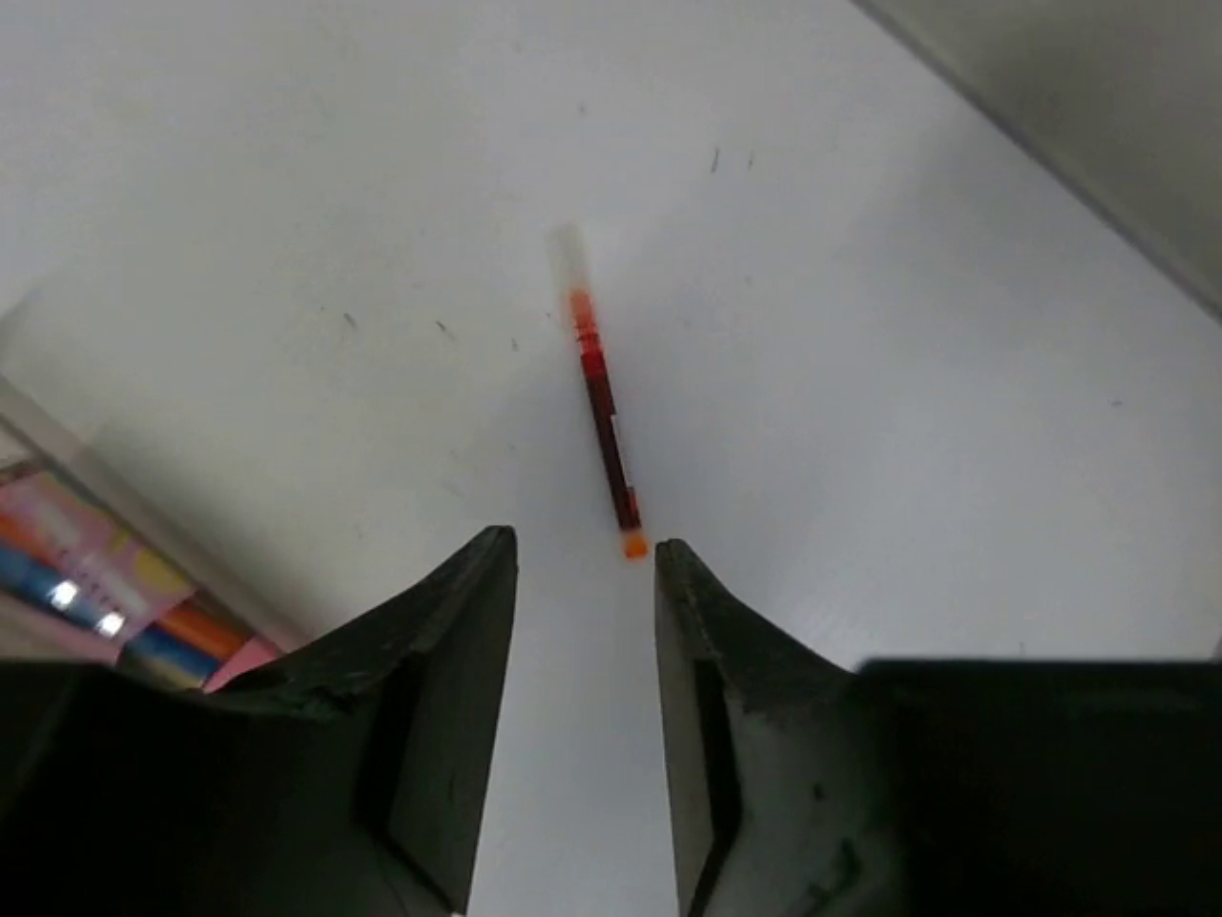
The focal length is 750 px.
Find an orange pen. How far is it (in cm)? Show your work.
Position in the image: (569, 268)
Edges: (562, 227), (633, 558)
Apparent size = sqrt((633 - 562)^2 + (558 - 227)^2) = 339 px
Physical size ≈ 14.3 cm
Depth = focal length * physical size / apparent size = 750 * 14.3 / 339 = 31.6 cm
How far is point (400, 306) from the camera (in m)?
0.301
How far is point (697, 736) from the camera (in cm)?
7.9
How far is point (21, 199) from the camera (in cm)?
27.8
